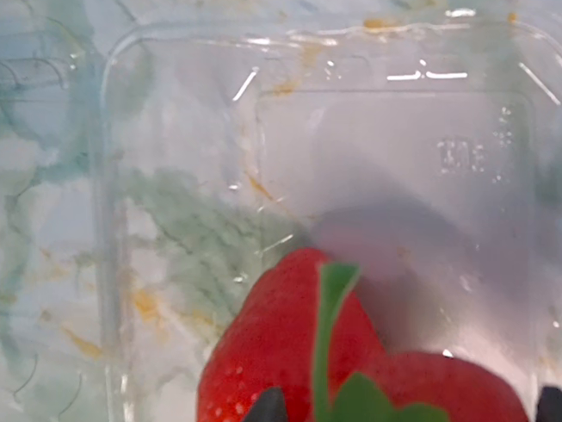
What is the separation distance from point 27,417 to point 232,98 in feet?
0.391

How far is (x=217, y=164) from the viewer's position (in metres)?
0.150

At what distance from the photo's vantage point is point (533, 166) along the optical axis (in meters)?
0.110

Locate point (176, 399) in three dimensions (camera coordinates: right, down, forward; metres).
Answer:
(-0.025, 0.045, 0.173)

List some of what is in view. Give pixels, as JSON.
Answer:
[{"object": "open clear container", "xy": [341, 140]}]

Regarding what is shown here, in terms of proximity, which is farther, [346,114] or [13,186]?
[13,186]

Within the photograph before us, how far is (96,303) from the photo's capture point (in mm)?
182

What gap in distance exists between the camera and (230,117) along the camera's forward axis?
14.5 centimetres

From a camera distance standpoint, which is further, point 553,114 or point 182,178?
point 182,178

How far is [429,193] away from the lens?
12.2cm

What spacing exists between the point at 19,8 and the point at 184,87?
6.2cm

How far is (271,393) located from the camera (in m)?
0.098

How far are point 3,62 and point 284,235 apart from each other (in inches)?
4.02

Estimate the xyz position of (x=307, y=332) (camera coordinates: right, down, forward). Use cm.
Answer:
(0.7, 2.1, 12.0)

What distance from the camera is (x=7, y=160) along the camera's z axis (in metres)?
0.191

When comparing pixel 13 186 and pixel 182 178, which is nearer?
pixel 182 178

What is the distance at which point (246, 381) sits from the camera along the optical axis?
123mm

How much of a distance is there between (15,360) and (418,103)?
0.149 meters
